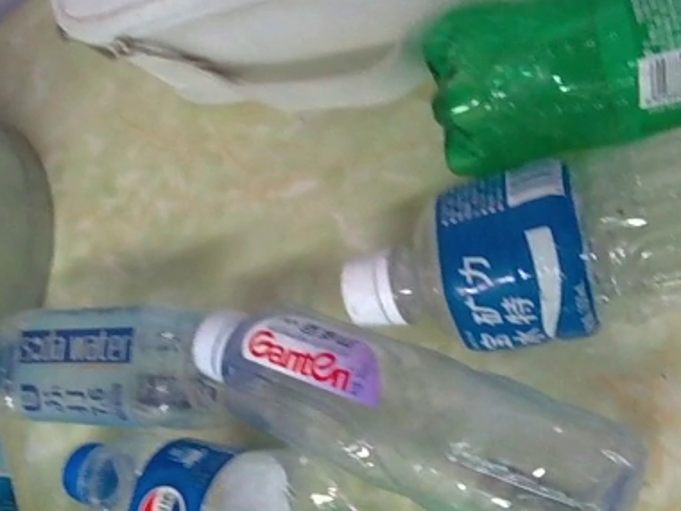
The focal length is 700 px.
Question: Give me the depth of the purple label seen at column 316, row 361. Answer in millimetres. Roughly is fine.
Answer: 262 millimeters.

Question: Pixel column 276, row 129 from the purple label seen at column 316, row 361, distance (millimetres)? Roughly is fine.
Answer: 147 millimeters.

Question: Pixel column 276, row 129 nearer to the lens than pixel column 472, row 502? Return a boolean.
Answer: False

Question: What depth does the camera see pixel column 92, row 72 at (millimetres)? Roughly is fine.
Answer: 441 millimeters.

Question: Estimate the distance from the camera to pixel column 278, row 476. Answer in millimetres. Roughly is fine.
Answer: 263 millimeters.

